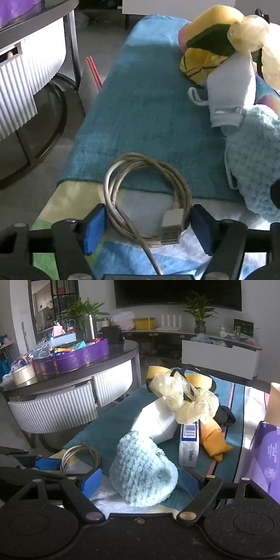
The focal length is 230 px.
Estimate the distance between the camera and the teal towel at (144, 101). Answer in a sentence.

The distance between the lens and the teal towel at (144, 101) is 25.1 centimetres.

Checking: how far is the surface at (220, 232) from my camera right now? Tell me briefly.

The depth of the surface at (220, 232) is 9.6 centimetres.

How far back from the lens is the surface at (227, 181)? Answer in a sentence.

The surface at (227, 181) has a depth from the camera of 17.5 centimetres.

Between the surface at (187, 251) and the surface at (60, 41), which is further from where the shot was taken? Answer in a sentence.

As for the surface at (60, 41) and the surface at (187, 251), the farther away is the surface at (60, 41).

